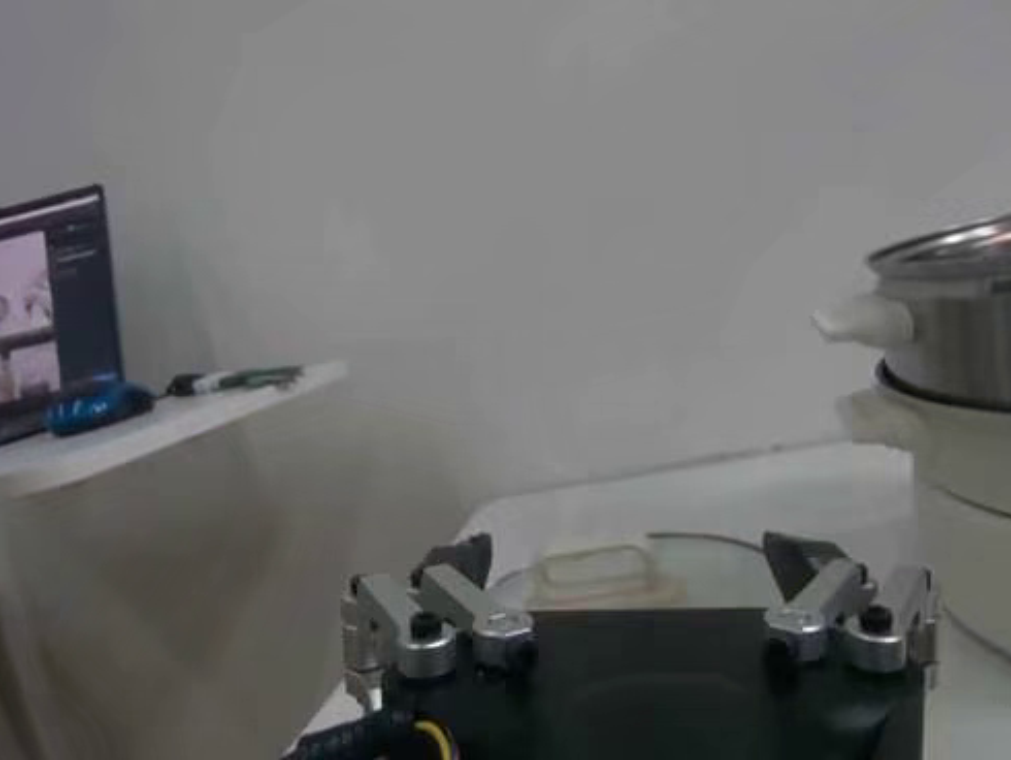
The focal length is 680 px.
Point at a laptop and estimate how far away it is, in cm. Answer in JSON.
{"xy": [21, 294], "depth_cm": 75.3}
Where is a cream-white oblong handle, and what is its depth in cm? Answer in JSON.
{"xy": [869, 321], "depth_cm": 37.2}
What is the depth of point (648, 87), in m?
0.71
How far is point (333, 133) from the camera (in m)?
0.77
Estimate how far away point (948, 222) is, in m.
0.70
